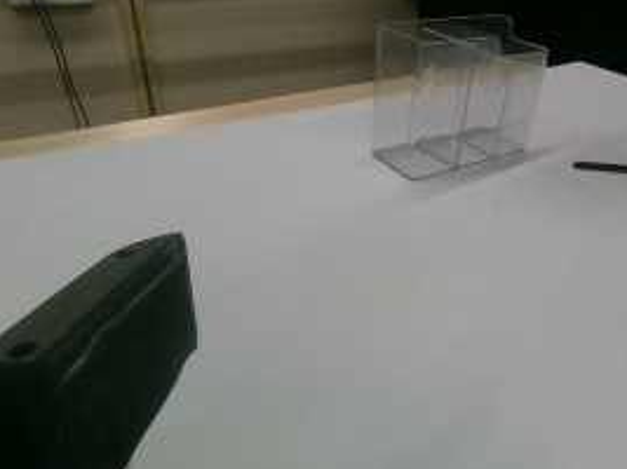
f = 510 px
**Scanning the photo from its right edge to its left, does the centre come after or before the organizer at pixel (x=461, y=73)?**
After

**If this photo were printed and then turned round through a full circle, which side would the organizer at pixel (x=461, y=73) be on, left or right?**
Right

